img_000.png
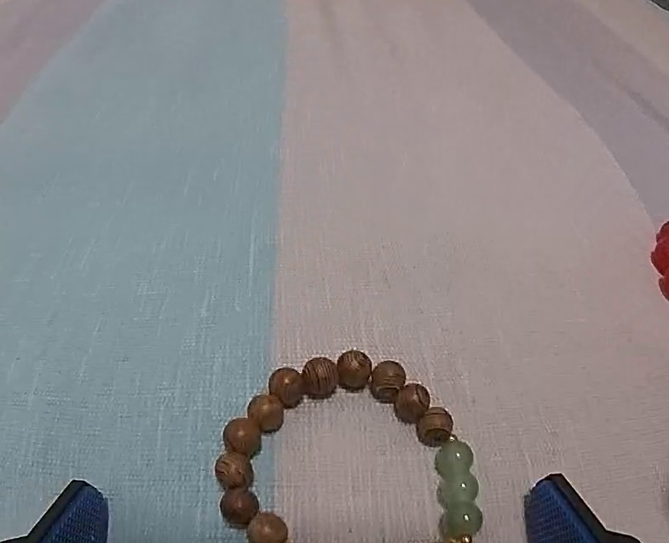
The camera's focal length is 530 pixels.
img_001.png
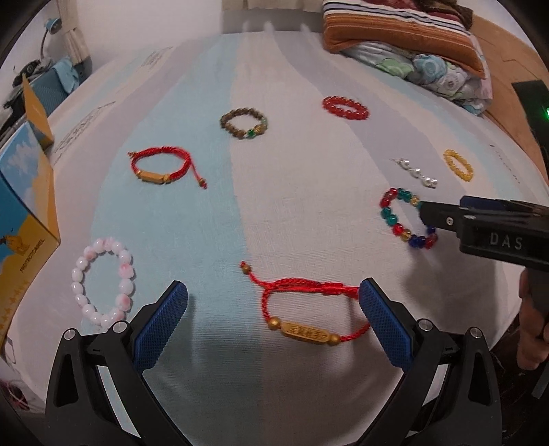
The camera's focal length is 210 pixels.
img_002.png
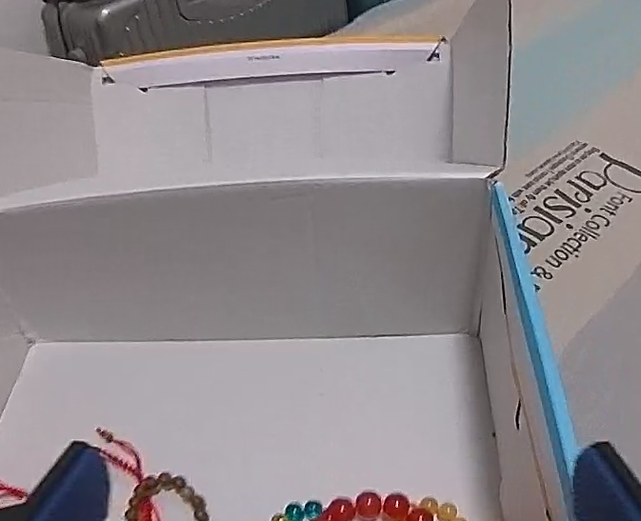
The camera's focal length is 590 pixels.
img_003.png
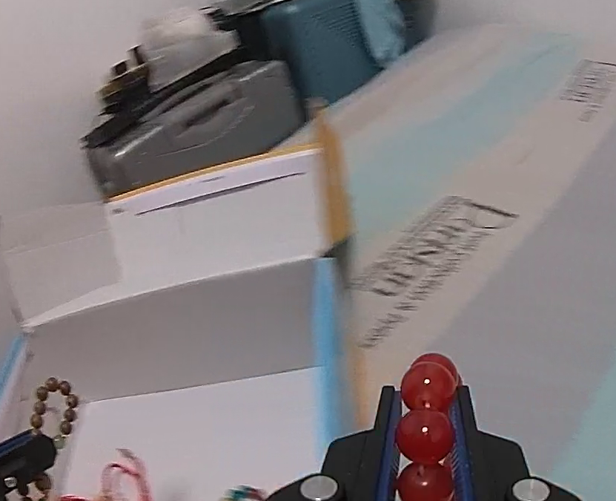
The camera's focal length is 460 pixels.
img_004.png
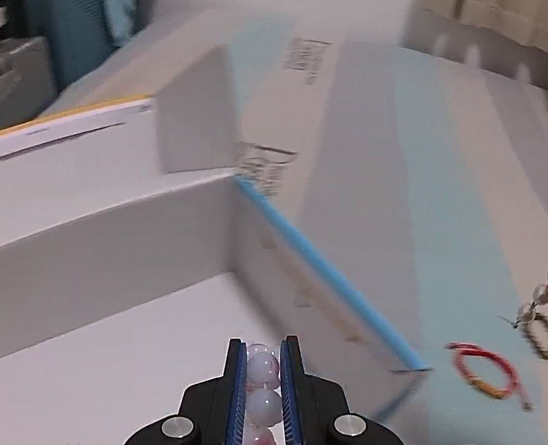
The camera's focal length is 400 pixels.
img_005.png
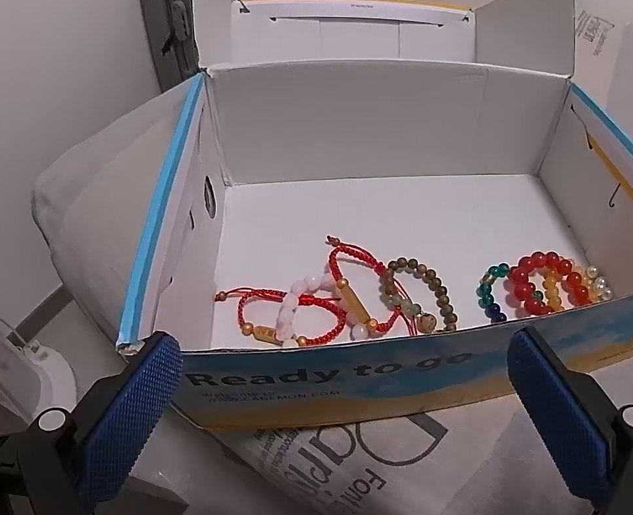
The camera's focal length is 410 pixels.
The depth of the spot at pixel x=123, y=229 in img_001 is 14.8 centimetres.
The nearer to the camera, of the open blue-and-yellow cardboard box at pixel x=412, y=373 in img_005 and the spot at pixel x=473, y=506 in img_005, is the open blue-and-yellow cardboard box at pixel x=412, y=373 in img_005.
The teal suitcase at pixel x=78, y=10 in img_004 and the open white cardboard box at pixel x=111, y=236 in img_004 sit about 81.1 centimetres from each other.
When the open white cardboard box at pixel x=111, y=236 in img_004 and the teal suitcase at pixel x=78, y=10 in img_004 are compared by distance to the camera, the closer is the open white cardboard box.
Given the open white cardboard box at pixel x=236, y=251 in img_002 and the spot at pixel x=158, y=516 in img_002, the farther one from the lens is the open white cardboard box at pixel x=236, y=251 in img_002.
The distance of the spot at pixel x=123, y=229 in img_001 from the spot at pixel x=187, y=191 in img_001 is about 6.7 centimetres.
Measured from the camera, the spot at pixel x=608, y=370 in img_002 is 32.8 centimetres away.
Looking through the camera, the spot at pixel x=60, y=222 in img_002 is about 33.0 centimetres away.
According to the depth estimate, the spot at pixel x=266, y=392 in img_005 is 17.8 centimetres from the camera.
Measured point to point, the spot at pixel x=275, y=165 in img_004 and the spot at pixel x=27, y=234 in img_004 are 38.8 centimetres apart.
